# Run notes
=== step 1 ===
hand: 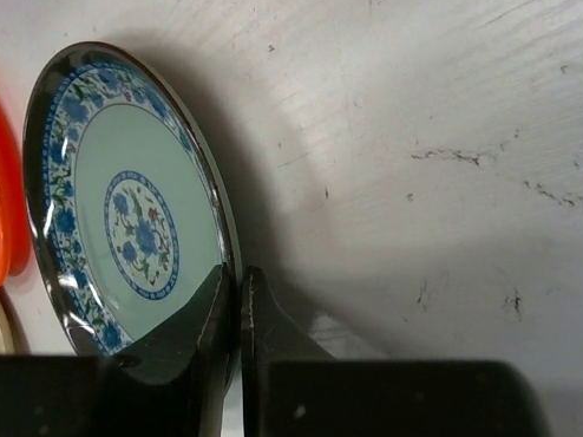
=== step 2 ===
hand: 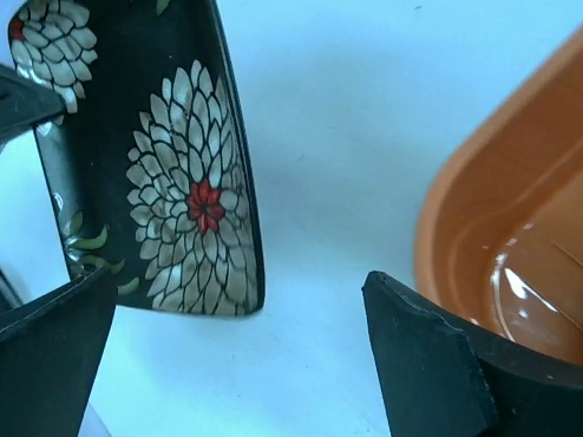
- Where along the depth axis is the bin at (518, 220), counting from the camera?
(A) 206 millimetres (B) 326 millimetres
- B
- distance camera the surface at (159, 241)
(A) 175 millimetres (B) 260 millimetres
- B
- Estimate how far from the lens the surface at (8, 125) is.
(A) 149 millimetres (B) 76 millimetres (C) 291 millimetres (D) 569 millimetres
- C
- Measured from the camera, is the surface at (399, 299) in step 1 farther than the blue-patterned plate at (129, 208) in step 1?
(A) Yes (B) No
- B
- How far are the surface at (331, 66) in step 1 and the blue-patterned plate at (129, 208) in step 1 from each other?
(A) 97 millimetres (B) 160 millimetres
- A
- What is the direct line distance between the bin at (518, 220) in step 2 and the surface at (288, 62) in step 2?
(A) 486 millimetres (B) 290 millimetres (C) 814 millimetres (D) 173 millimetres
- B
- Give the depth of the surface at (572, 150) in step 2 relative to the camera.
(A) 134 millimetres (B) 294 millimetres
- B
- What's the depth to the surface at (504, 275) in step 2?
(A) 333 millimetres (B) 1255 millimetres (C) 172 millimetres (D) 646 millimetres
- A
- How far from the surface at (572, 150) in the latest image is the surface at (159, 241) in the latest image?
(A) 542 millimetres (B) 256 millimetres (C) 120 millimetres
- B
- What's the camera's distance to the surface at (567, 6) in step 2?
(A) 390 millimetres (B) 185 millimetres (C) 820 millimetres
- A
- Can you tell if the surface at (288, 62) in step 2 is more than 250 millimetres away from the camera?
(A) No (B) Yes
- B
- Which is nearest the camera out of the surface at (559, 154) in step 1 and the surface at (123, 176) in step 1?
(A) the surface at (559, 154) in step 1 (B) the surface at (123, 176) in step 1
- A
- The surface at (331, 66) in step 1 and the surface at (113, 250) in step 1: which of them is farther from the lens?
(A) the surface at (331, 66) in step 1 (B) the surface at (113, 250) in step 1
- B
